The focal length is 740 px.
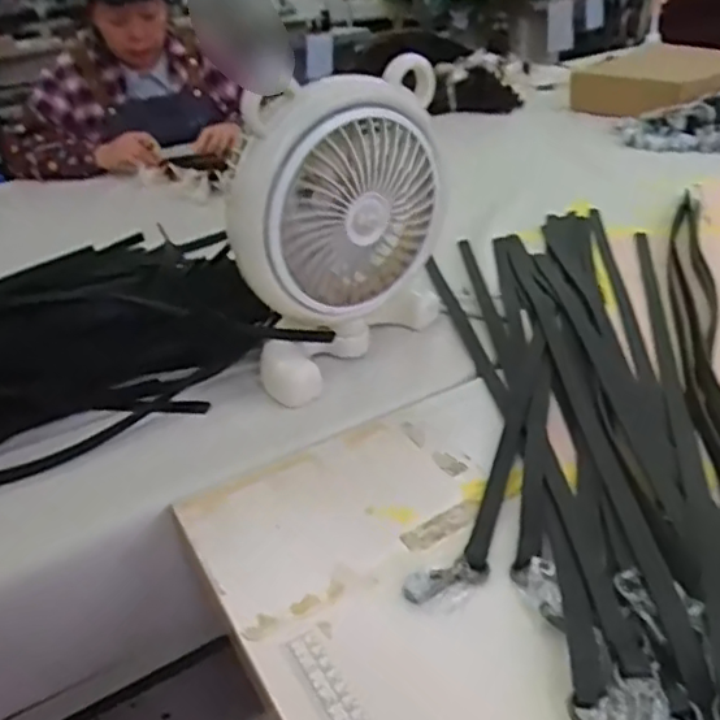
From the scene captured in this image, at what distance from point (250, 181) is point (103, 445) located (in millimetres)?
268

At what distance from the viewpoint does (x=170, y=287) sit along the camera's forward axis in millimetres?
797

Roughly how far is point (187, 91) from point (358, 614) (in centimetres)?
156.8

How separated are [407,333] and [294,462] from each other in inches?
8.86

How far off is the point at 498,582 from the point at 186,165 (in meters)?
1.152

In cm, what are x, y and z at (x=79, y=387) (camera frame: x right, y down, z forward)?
(-27.4, 2.7, 72.2)

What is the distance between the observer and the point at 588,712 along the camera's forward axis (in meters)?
0.369

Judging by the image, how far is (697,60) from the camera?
5.707ft

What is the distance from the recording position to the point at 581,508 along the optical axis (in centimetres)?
49.7

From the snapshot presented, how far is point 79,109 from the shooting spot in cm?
164.8

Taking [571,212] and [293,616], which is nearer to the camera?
[293,616]

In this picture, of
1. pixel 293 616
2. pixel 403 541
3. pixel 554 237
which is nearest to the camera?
pixel 293 616

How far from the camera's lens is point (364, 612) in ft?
1.511

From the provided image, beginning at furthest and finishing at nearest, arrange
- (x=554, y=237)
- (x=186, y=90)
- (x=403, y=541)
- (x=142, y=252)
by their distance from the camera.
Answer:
(x=186, y=90) → (x=142, y=252) → (x=554, y=237) → (x=403, y=541)

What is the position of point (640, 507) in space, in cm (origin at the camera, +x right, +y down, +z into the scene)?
(18.4, 9.7, 48.5)

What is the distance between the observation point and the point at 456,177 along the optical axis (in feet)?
4.065

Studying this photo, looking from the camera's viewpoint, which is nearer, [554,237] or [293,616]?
[293,616]

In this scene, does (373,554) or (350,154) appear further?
(350,154)

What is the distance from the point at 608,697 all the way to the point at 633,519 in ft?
0.448

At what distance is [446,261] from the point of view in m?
0.957

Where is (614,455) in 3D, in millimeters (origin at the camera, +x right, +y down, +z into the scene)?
(185, 69, 537)

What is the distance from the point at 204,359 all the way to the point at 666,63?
1500 millimetres

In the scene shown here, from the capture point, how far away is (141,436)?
2.193 feet
